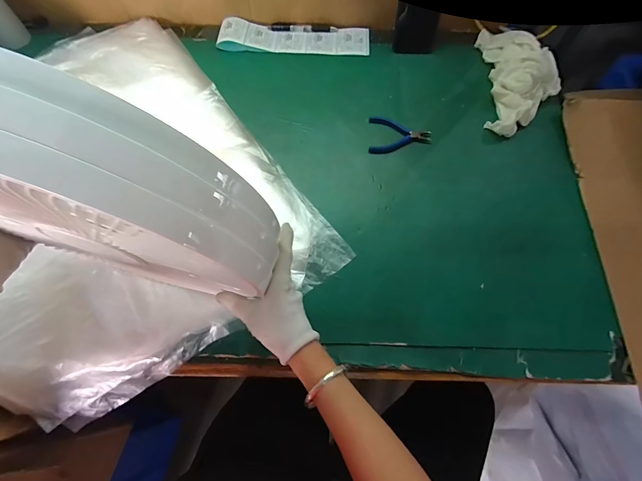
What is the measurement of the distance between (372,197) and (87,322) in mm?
466

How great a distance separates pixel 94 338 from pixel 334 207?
40.0cm

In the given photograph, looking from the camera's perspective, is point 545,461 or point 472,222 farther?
point 545,461

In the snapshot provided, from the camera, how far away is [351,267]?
52.3 centimetres

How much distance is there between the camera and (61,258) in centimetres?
49.8

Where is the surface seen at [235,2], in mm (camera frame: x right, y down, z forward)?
(-175, -486, 685)

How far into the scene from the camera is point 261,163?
0.571 m

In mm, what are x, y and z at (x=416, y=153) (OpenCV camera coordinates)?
(173, -157, 604)

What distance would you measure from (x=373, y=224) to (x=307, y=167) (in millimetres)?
156

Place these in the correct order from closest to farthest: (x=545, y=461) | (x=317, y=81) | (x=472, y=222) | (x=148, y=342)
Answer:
(x=148, y=342), (x=472, y=222), (x=317, y=81), (x=545, y=461)

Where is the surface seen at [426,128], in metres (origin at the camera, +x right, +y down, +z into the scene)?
(0.197, -0.207, 0.620)

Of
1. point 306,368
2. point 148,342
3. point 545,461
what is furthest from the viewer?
point 545,461

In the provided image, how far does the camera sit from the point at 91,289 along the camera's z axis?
1.602ft

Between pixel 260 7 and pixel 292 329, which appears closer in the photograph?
pixel 292 329

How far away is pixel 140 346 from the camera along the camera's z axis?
0.458m

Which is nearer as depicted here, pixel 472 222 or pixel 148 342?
pixel 148 342

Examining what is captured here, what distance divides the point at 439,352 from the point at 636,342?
0.417 meters

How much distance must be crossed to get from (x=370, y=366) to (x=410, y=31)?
2.060 feet

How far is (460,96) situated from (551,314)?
16.65 inches

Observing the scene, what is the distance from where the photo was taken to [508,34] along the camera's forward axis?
668mm

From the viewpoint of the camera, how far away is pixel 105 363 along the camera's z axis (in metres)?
0.453

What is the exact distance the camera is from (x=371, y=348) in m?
0.484

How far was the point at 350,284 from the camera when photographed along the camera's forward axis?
1.695ft
